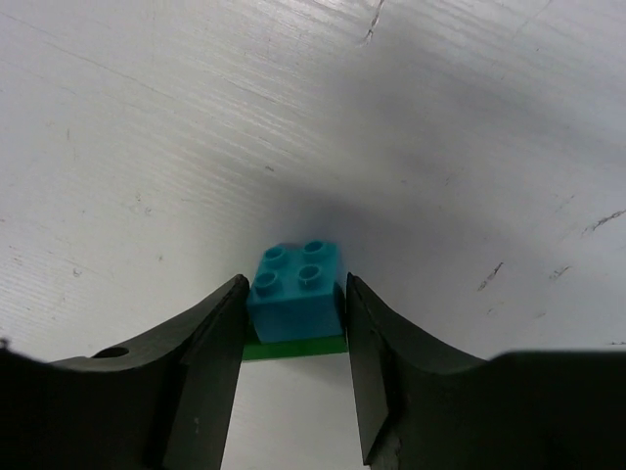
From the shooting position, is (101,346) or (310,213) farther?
(101,346)

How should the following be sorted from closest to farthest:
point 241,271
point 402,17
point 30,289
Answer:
point 402,17 < point 241,271 < point 30,289

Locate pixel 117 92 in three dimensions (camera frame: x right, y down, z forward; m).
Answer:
(-0.072, -0.054, 0.139)

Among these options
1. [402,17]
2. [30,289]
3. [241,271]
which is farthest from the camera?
[30,289]

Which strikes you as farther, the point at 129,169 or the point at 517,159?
the point at 129,169

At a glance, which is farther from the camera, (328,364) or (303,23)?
(328,364)

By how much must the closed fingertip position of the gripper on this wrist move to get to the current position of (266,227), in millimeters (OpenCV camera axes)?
(-13, -22, 8)

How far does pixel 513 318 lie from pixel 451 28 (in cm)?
11.5

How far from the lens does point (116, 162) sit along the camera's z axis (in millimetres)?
153

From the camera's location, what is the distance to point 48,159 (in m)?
0.16

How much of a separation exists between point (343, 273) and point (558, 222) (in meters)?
0.08

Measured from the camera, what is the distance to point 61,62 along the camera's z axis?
0.449 feet

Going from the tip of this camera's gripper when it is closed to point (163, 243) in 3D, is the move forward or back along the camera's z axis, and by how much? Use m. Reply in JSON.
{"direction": "forward", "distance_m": 0.019}

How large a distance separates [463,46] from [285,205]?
0.265 ft

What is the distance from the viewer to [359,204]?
0.15 m

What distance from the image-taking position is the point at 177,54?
0.426 feet

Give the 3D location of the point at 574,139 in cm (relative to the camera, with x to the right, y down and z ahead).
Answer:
(8.6, -3.3, 12.5)

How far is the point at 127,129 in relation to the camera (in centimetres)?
14.6

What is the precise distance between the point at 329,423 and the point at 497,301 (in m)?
0.11

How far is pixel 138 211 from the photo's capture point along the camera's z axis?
0.532ft

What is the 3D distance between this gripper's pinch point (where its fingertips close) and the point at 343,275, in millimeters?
19

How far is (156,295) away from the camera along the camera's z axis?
183 millimetres

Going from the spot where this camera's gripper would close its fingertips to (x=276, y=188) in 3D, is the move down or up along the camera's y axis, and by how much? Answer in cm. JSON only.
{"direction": "up", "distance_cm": 3.7}

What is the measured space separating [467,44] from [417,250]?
2.89 inches

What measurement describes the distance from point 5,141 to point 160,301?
0.09 meters

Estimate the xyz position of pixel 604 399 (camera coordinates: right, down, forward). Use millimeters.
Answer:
(24, 13, 32)

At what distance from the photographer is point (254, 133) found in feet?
0.46
